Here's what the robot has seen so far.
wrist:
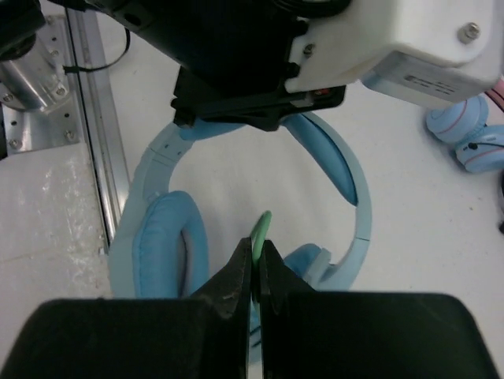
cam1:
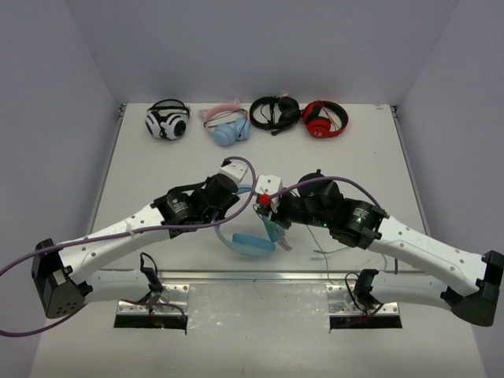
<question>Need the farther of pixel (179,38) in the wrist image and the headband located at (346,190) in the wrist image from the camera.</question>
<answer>the headband located at (346,190) in the wrist image</answer>
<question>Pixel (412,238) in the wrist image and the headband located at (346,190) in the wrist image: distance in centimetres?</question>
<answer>29.9 cm</answer>
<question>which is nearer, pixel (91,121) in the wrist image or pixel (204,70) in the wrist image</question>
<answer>pixel (204,70) in the wrist image</answer>
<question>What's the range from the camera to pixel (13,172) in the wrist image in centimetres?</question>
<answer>36.8 cm</answer>
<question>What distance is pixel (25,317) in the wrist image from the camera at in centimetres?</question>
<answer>33.0 cm</answer>
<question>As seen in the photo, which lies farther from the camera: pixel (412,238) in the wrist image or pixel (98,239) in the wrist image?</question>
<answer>pixel (412,238) in the wrist image</answer>
